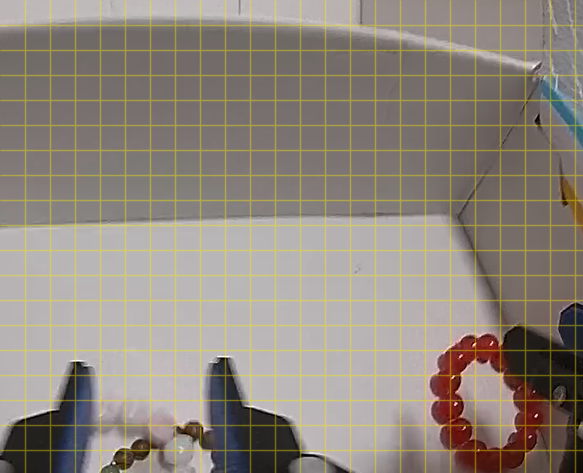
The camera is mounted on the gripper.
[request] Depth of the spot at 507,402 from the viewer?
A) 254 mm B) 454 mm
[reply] A)
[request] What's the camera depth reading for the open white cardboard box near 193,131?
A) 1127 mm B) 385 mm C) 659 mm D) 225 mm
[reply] D)
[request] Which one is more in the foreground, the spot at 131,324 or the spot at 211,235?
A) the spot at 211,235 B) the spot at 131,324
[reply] B)
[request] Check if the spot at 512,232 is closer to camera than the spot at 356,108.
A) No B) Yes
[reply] A)
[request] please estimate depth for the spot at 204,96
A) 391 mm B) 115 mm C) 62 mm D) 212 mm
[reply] D)
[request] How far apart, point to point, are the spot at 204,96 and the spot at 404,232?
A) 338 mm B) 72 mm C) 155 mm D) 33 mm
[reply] C)
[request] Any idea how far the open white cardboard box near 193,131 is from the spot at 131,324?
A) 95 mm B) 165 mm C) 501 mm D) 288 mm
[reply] A)
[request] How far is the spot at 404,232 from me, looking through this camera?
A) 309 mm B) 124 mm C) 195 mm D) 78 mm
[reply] A)
